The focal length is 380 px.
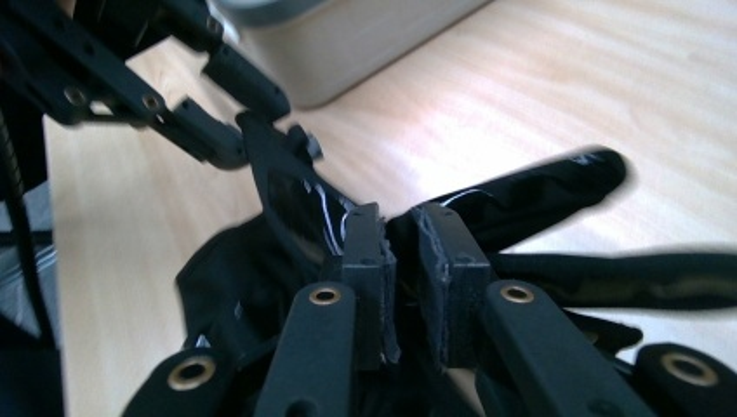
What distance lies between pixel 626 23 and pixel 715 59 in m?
0.06

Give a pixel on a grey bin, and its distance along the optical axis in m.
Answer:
[365,35], 0.278 m

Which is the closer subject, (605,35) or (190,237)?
(190,237)

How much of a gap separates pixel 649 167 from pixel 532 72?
10.2 centimetres

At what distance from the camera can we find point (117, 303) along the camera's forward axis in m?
0.23

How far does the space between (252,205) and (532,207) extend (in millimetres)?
188

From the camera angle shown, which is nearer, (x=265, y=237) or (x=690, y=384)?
(x=690, y=384)

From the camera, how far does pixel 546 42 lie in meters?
0.28

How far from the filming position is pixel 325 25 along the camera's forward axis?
0.835 feet

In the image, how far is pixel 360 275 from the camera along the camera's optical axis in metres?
0.07

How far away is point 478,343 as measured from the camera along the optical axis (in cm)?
7.4

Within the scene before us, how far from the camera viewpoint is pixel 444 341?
0.08 metres

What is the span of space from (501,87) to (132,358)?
0.923 feet

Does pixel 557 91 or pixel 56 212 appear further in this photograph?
pixel 56 212

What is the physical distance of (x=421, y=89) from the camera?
27.7 centimetres

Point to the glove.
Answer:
[524, 185]

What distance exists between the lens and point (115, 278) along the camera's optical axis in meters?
0.24

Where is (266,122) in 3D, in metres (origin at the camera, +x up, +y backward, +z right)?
(0.041, -0.181, -0.048)

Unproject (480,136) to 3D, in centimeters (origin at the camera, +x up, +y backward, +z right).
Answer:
(4.6, -23.9, 7.1)
